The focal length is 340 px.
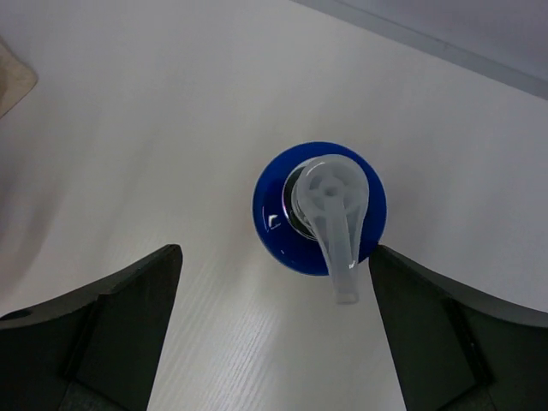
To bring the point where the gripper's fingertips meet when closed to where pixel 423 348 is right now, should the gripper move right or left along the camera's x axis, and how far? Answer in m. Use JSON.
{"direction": "right", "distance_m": 0.044}

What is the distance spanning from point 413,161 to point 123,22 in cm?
28.3

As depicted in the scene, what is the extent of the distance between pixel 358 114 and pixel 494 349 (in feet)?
0.793

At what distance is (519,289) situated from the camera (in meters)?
0.256

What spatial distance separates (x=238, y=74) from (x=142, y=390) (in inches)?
9.89

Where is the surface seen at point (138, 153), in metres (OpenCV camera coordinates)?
(-0.118, -0.047, 0.284)

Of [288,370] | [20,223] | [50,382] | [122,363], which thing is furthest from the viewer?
[20,223]

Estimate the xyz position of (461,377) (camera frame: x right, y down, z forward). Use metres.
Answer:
(0.042, 0.038, 0.076)

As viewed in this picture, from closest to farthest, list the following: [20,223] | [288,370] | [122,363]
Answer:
[122,363] < [288,370] < [20,223]

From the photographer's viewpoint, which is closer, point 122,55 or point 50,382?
point 50,382

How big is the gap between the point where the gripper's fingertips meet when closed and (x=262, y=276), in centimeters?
12.3

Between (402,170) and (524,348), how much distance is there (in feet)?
0.756

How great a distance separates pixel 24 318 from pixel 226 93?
0.249 m

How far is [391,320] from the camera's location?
122mm

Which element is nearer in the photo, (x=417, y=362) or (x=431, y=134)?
(x=417, y=362)

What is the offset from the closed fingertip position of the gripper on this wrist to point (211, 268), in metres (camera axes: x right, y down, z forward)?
(-0.051, 0.028, 0.120)

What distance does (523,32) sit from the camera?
0.253 m

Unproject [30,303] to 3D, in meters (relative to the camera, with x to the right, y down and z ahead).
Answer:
(-0.203, 0.078, 0.272)

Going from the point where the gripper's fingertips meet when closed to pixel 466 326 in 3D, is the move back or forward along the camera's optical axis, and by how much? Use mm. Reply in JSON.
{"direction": "back", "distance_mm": 76}

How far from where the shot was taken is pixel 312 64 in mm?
287

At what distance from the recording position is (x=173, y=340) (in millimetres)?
264

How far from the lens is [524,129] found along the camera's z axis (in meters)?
0.272

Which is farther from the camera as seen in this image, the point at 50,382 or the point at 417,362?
the point at 417,362

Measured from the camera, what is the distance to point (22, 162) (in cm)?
28.7

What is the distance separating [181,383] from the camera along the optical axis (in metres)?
0.259

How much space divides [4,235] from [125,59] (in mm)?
183

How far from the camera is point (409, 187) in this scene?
27.0 cm
